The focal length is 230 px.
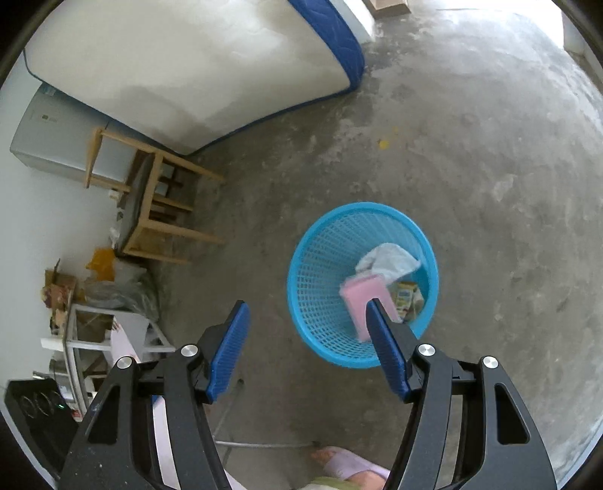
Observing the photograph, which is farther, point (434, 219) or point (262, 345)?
point (262, 345)

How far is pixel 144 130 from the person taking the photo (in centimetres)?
118.8

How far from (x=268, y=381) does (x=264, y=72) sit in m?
1.098

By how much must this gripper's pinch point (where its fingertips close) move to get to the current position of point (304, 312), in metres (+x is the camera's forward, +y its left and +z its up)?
(0.262, 0.008, -0.074)

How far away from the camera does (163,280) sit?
1.432 meters

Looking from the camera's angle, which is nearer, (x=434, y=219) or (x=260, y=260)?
(x=434, y=219)

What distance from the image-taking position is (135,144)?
663mm

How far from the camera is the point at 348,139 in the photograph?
2.192ft

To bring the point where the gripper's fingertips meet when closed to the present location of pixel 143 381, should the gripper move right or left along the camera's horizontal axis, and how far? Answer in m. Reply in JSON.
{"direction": "left", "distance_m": 0.059}

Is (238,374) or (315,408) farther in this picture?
(238,374)

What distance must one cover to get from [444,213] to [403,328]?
47.6cm

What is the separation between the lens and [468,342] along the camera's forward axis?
37.0 centimetres

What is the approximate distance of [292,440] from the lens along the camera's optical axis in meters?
0.565

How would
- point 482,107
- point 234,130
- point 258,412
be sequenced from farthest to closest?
point 234,130
point 258,412
point 482,107

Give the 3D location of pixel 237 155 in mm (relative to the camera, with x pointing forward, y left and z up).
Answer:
(1082, 361, 476)

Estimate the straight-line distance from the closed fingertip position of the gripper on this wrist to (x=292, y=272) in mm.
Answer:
287

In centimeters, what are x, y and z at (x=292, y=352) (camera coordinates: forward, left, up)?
(64.4, 4.7, -31.2)

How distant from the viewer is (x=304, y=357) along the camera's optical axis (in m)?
0.614

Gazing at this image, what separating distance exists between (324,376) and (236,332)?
0.571 m

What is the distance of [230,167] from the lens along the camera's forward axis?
1.095 metres

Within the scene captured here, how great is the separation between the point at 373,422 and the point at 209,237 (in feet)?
2.875

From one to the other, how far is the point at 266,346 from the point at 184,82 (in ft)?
3.772

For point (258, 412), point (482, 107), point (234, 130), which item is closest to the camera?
point (482, 107)

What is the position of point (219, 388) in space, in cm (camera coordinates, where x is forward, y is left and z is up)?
(6.7, 3.1, -4.9)

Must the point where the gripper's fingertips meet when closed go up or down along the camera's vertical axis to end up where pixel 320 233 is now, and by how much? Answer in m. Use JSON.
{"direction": "up", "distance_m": 0.063}

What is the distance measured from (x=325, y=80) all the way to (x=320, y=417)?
1.093 m

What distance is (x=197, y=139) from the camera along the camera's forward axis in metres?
1.257
